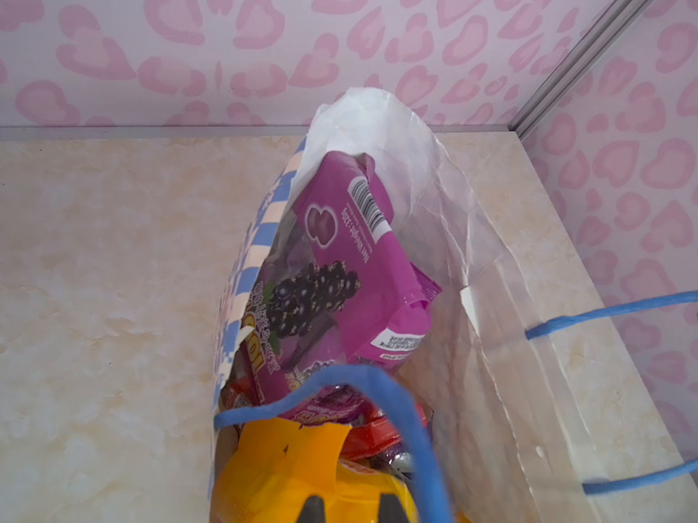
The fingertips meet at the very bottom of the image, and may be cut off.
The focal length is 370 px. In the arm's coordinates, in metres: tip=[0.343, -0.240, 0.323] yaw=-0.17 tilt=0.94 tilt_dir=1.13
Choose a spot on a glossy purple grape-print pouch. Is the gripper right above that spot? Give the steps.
Glossy purple grape-print pouch: pixel (339, 295)
Going straight down, the gripper lands at: (240, 494)
Error right in the image ~ 0.022 m
Error up in the image ~ 0.096 m
Image right, in the arm's axes = (cos(yaw), sin(yaw)) = (cos(-0.17), sin(-0.17)) = (0.986, -0.169)
Image up, in the arm's axes = (-sin(yaw), cos(yaw)) = (0.169, 0.986)
Move = error right * image right + error up * image up = 0.022 * (0.986, -0.169) + 0.096 * (0.169, 0.986) = (0.038, 0.091) m
Target = tip + move = (0.343, -0.240) + (0.038, 0.091) = (0.381, -0.149) m
Distance to move = sqrt(0.038**2 + 0.091**2) = 0.099 m
Lined up (within 0.02 m)? 0.099 >= 0.02, so no
